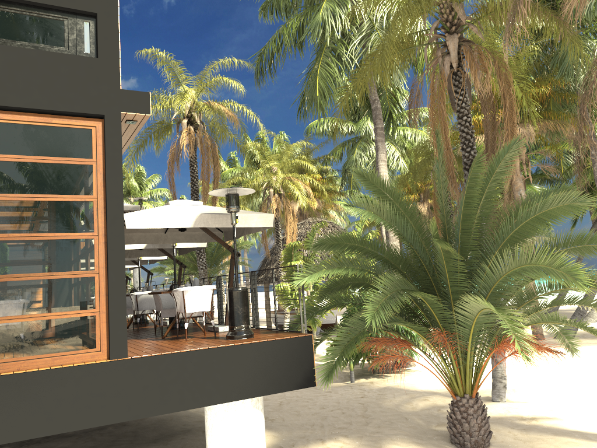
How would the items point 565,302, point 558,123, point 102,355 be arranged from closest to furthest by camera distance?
point 102,355
point 565,302
point 558,123

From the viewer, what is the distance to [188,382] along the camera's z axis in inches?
250

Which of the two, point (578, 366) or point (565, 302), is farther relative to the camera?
point (578, 366)

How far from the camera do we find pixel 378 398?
10.6 meters

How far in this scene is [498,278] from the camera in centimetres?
704

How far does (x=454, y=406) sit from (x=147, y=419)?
614 centimetres

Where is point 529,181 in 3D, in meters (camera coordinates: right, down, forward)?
(15.12, -2.16, 33.81)

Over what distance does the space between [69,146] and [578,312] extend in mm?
19846

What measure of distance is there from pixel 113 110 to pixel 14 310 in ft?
8.47

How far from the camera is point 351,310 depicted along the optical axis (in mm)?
14305

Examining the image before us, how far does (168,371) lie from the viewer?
6.25 m

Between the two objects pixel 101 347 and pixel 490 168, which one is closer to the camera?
pixel 101 347

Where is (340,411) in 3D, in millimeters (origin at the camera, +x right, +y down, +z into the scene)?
(796, 3767, 9870)

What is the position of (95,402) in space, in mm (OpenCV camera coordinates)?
(-2283, 2118, 5825)

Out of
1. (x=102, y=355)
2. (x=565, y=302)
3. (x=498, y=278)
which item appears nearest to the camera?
(x=102, y=355)

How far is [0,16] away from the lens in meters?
6.05

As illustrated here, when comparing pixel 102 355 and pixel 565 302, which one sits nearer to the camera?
pixel 102 355

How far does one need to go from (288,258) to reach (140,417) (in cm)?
1135

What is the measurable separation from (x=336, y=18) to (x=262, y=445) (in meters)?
11.2

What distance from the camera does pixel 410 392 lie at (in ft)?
35.8

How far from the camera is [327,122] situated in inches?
1280

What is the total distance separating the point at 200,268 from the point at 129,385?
54.1 feet

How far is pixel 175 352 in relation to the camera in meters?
6.34
